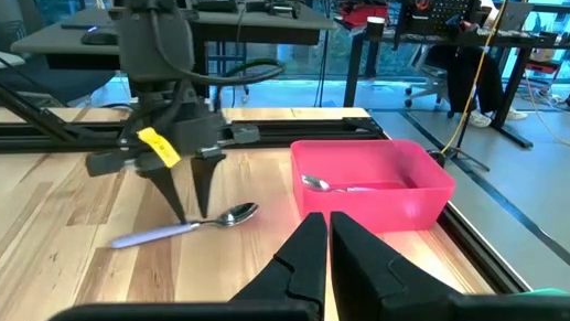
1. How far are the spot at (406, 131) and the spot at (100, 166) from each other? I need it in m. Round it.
2.7 metres
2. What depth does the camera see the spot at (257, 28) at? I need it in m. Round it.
0.9 metres
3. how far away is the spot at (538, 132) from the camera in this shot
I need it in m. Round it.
3.0 metres
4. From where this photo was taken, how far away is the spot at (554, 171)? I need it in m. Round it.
2.4 metres
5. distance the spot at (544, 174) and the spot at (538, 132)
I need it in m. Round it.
0.8 metres
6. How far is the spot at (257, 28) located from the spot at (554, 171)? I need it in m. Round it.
2.5 metres
